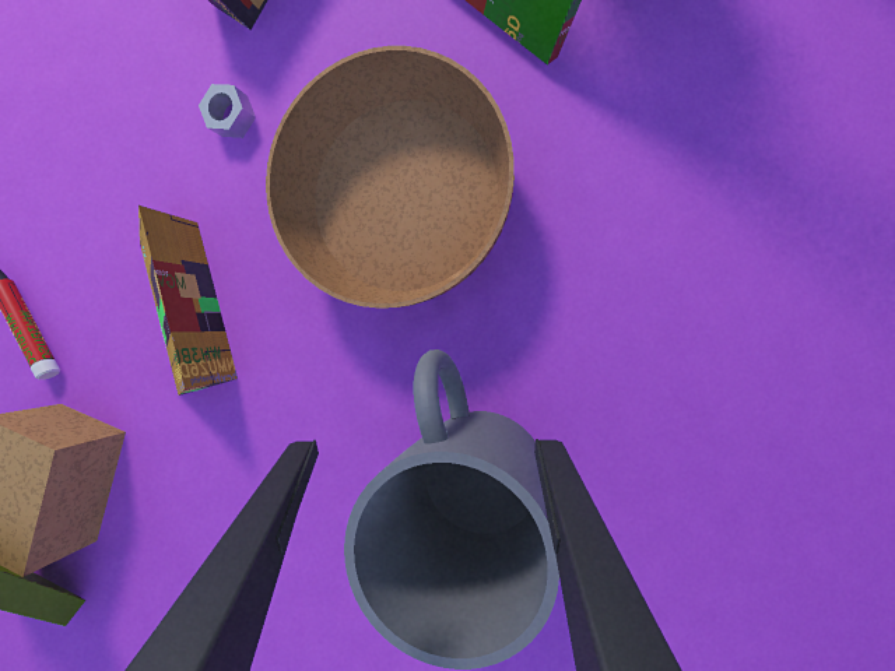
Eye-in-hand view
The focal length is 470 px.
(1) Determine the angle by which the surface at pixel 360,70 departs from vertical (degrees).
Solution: 8
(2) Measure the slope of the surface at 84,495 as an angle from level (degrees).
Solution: 90
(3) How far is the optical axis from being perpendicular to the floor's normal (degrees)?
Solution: 78
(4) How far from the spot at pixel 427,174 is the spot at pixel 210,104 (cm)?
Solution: 14.0
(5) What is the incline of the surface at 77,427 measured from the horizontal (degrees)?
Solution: 90
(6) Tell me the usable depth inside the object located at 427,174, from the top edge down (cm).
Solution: 3.3
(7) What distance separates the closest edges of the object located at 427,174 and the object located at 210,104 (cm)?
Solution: 4.9
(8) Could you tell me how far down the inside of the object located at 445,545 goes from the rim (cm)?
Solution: 9.6
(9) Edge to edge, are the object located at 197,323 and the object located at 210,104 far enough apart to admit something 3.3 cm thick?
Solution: Yes
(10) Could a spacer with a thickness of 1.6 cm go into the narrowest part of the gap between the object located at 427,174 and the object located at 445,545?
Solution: Yes
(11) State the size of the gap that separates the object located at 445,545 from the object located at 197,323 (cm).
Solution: 12.3
